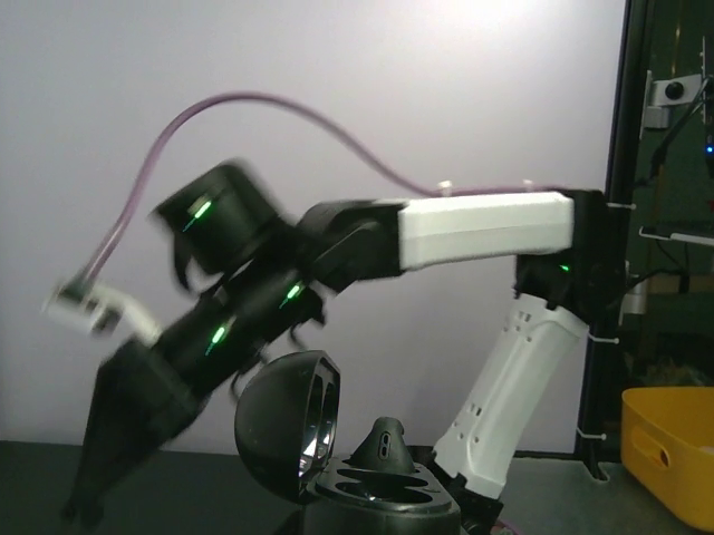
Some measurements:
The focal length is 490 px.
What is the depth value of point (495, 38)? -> roughly 703mm
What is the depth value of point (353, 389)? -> roughly 806mm
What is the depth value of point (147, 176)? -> roughly 762mm
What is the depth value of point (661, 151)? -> roughly 506mm
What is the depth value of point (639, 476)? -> roughly 706mm
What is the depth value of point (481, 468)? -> roughly 443mm
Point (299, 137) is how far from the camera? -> roughly 746mm
